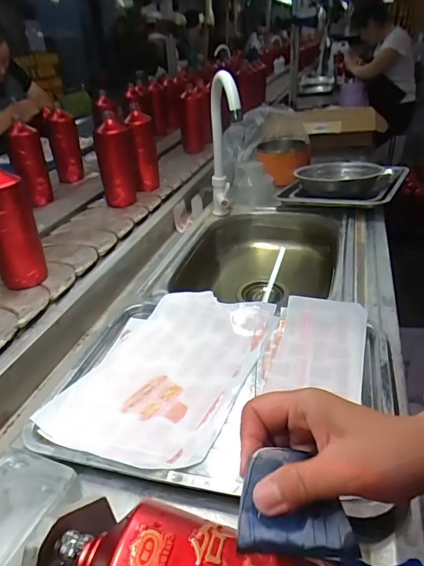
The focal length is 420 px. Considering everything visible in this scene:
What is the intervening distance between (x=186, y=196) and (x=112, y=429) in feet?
2.251

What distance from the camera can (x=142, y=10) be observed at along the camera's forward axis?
1.910 m

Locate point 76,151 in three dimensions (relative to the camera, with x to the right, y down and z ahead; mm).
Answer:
(-383, -368, 1168)

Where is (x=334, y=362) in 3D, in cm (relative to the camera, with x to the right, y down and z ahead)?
(15.0, 9.7, 50.9)

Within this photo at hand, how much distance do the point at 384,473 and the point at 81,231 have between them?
0.785 meters

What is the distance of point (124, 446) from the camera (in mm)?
430

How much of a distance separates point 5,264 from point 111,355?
27.2cm

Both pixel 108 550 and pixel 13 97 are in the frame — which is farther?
pixel 13 97

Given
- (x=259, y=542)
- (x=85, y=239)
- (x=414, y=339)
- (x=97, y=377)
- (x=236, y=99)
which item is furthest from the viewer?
(x=414, y=339)

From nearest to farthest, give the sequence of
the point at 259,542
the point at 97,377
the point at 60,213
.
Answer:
the point at 259,542 → the point at 97,377 → the point at 60,213

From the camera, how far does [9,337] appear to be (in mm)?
581

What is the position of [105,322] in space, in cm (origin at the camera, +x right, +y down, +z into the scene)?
(-18.1, 6.7, 70.6)

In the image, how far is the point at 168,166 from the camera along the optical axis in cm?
130.0

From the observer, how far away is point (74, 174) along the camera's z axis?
121.9cm

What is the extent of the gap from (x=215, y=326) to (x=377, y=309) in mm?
235

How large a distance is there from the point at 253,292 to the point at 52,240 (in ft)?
1.399

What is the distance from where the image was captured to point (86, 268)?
0.738m

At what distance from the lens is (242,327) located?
0.581 meters

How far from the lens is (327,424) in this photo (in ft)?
0.862

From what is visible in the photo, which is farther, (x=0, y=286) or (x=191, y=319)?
(x=0, y=286)

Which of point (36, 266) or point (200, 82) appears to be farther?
point (200, 82)

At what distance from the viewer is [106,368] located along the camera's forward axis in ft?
1.787

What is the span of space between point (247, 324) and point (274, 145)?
2.275 ft
